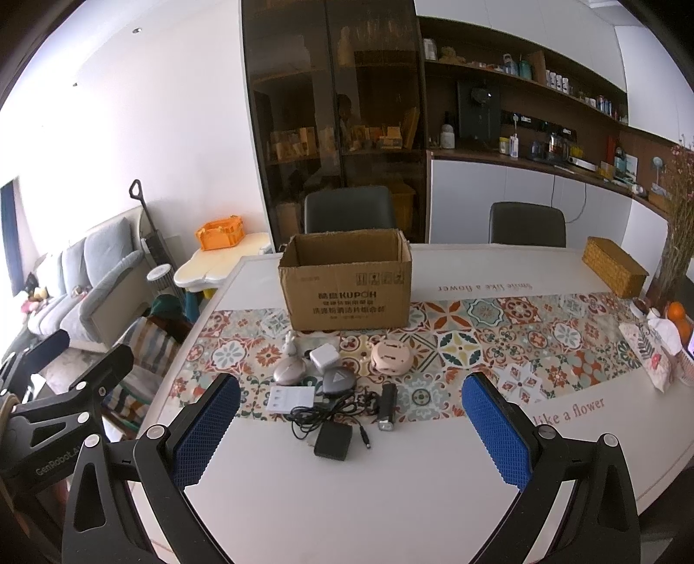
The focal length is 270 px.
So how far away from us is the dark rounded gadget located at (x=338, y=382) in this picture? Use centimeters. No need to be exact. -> approx. 40 centimeters
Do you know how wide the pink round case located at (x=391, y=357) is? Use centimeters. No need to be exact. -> approx. 7 centimeters
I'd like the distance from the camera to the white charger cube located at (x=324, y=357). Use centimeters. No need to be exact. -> approx. 44 centimeters
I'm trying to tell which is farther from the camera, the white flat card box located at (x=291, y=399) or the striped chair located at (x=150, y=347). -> the striped chair
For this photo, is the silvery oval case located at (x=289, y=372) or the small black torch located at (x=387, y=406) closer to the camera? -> the small black torch
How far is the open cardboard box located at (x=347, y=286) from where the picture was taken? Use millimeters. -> approx. 461 millimeters
